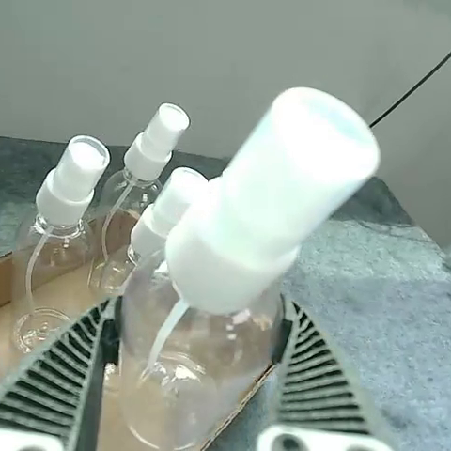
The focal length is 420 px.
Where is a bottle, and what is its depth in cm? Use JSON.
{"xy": [56, 243], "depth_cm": 20.1}
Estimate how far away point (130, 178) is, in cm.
24.3
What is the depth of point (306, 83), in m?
0.450
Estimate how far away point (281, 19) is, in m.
0.399
